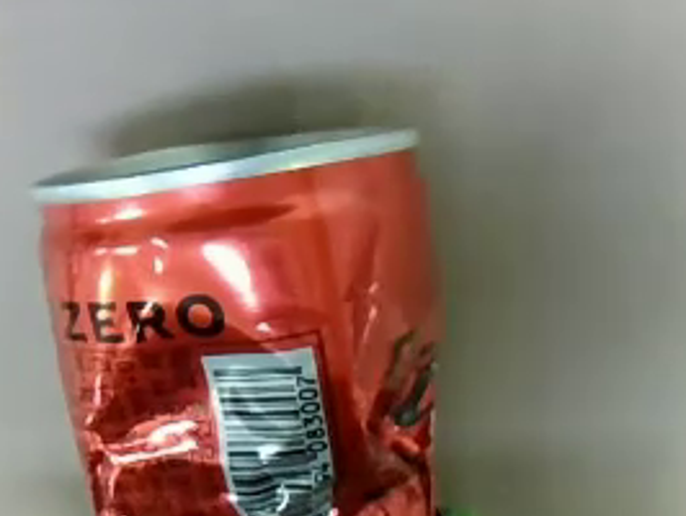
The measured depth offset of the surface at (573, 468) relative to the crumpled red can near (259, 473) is 5.0cm.
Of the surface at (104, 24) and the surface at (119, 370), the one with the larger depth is the surface at (104, 24).
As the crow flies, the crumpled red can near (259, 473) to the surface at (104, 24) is 7.7cm.
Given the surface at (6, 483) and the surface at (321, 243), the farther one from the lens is the surface at (6, 483).
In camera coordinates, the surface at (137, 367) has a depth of 10.7cm.
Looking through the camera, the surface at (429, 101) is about 14.6cm away.
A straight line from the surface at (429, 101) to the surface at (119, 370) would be 6.7cm long.
